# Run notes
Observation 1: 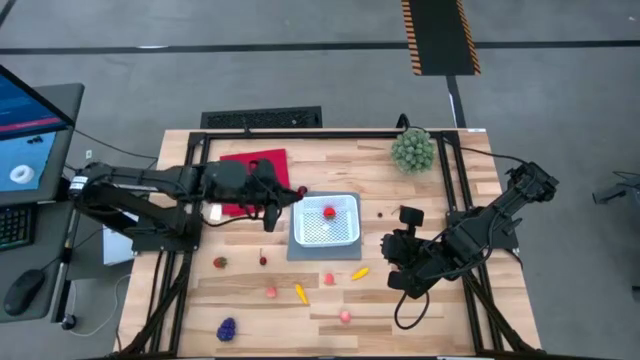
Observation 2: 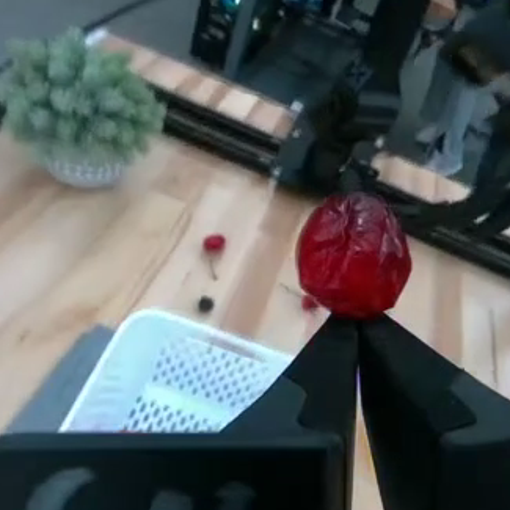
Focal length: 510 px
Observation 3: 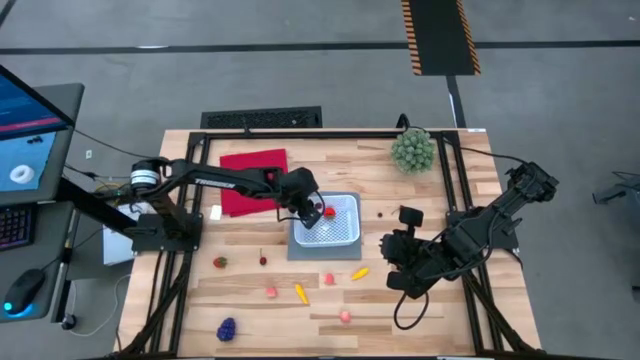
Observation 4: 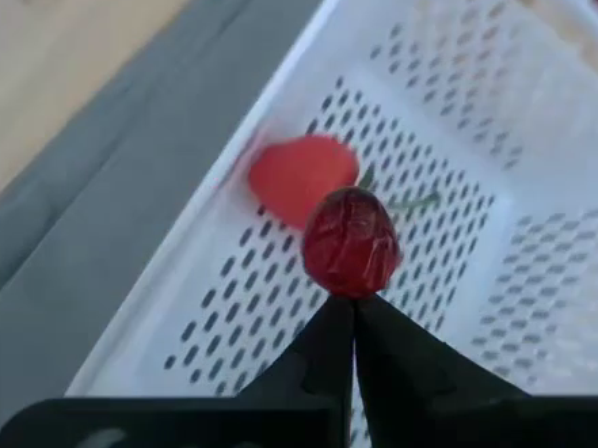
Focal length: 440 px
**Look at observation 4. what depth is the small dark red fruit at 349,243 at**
The depth is 92 millimeters.

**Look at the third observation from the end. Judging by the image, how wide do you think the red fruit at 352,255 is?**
I'd put it at 23 millimeters.

